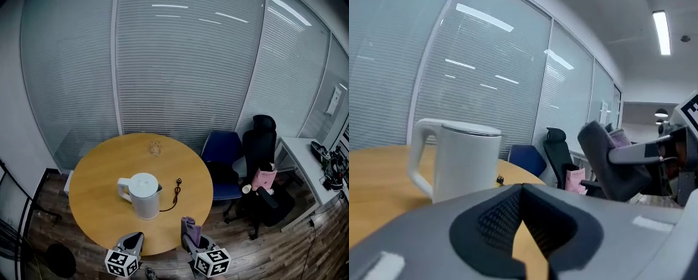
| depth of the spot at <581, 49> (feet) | 5 |
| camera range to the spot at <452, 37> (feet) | 2 |
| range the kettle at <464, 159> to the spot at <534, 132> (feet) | 4 |
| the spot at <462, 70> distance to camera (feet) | 3 |
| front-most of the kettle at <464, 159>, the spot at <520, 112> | kettle at <464, 159> |
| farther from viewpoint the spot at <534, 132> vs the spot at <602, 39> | spot at <602, 39> |
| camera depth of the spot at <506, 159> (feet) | 4 |
